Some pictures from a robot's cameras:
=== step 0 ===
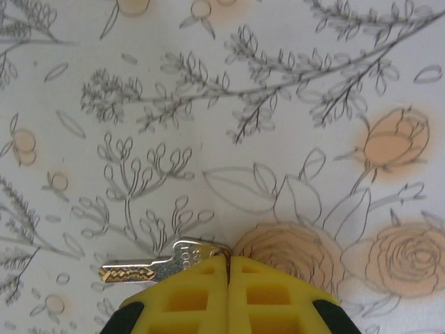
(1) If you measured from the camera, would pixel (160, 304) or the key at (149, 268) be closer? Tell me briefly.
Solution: Closer: pixel (160, 304)
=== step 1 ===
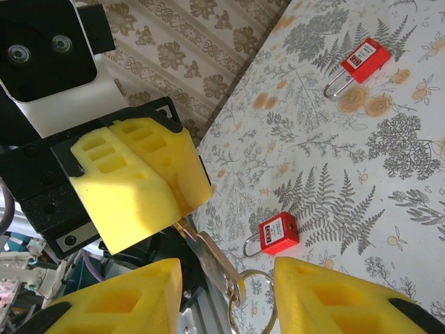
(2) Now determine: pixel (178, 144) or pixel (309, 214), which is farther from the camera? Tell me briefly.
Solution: Pixel (309, 214).
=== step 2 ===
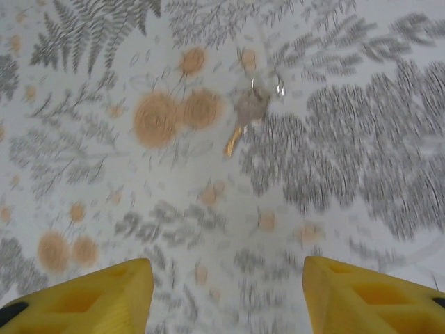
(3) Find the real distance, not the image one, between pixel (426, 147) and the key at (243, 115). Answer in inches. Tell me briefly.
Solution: 4.6 inches
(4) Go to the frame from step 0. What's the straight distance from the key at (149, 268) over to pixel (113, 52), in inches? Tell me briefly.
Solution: Best guess: 3.1 inches.
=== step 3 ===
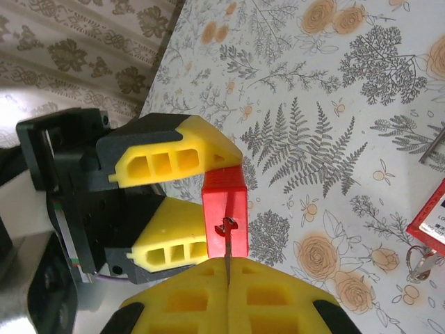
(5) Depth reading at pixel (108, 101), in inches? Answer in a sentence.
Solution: Pixel (108, 101) sits about 25.5 inches away.
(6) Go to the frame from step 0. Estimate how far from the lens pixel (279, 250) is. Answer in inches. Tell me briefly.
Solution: Maybe 3.7 inches.
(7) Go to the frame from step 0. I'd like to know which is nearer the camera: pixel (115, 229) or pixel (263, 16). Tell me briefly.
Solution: Pixel (263, 16), it seems.
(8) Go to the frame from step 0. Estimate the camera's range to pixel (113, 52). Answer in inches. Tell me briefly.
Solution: Estimated at 3.6 inches.
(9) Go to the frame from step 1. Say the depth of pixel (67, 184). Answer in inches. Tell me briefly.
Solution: 5.5 inches, roughly.
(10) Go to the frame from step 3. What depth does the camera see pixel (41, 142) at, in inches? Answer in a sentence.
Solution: The camera is 5.0 inches from pixel (41, 142).
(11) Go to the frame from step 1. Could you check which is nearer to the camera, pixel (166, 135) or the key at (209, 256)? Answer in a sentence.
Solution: Pretty sure it's the key at (209, 256).
